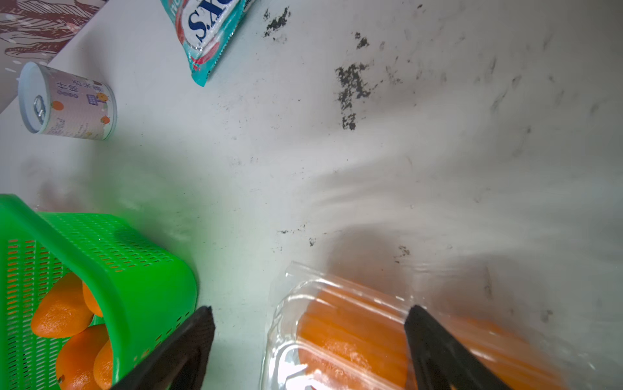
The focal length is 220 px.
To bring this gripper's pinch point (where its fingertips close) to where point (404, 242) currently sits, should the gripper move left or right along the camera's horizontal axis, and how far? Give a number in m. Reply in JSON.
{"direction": "right", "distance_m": 0.071}

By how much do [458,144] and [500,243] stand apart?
66 millimetres

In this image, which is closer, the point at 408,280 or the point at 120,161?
the point at 408,280

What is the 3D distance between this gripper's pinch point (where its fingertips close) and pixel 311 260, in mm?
102

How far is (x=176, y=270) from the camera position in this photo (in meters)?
0.238

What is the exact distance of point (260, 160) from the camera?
20.9 centimetres

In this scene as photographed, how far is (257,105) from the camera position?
0.677 feet

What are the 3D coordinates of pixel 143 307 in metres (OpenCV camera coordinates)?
(-0.141, 0.091, 0.185)

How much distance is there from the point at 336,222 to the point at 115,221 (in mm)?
292

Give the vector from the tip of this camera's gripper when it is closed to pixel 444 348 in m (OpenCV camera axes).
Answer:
(0.043, -0.004, -0.025)

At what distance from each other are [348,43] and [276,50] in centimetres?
6.6

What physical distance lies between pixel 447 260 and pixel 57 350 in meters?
0.499

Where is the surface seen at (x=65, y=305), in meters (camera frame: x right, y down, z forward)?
(-0.300, 0.129, 0.267)

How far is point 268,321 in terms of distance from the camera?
22.2 cm

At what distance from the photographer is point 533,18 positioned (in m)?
0.129

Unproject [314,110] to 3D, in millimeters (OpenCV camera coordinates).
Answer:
(4, -65, 186)

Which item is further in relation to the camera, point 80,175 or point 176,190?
point 80,175

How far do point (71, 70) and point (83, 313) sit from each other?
32.8cm

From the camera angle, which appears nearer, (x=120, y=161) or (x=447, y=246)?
(x=447, y=246)

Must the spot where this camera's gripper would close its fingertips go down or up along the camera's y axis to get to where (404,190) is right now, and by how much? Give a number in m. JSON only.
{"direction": "up", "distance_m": 0.052}

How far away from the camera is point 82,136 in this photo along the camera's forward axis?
0.283 m

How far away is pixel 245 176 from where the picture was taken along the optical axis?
0.218 metres

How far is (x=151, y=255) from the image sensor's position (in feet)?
0.769

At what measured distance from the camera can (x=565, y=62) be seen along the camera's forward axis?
0.125 metres

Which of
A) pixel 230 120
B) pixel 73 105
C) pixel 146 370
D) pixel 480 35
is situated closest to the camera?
pixel 146 370

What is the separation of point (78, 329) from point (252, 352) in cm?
24.0

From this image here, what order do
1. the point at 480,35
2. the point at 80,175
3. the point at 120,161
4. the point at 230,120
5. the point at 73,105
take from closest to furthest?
the point at 480,35 → the point at 230,120 → the point at 73,105 → the point at 120,161 → the point at 80,175
